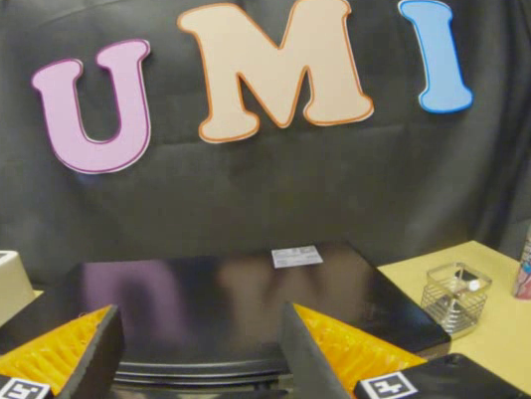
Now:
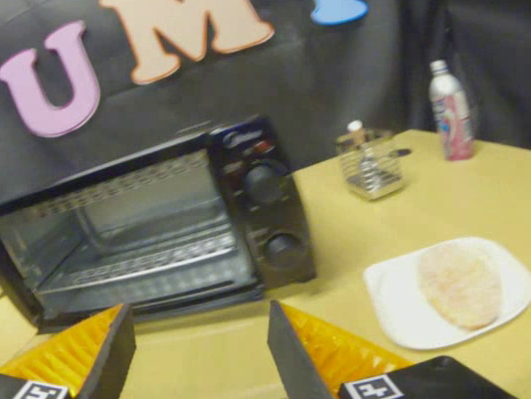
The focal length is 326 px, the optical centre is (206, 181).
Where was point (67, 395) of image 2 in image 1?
on the gripper
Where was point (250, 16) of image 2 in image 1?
[353, 84]
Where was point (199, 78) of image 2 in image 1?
[275, 149]
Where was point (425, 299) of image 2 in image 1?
out of view
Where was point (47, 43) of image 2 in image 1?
[99, 58]
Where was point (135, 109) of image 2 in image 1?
[189, 168]
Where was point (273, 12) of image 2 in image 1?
[378, 84]
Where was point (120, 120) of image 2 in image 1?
[169, 177]
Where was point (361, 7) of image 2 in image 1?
[467, 97]
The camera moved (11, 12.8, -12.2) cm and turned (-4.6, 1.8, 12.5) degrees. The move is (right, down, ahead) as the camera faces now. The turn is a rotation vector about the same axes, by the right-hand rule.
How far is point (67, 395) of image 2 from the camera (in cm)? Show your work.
Match in image 1: it moves with the camera, so can't triangulate
Depth ~ 6.3 cm
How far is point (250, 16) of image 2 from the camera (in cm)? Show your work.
Match in image 1: (353, 84)
Lens distortion: too large to triangulate
Depth ~ 67.6 cm
